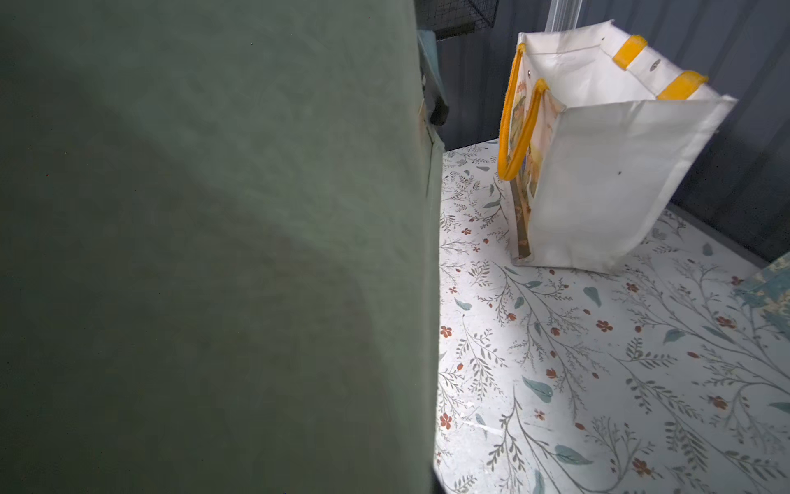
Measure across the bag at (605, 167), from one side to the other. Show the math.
Physical size: about 27.7 cm
Edge pixels: (505, 99), (664, 207)
Size in pixels = sqrt((664 - 505)^2 + (207 - 99)^2) = 192 px
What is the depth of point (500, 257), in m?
0.467
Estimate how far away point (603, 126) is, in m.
0.297
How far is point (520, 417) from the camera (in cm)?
30.8
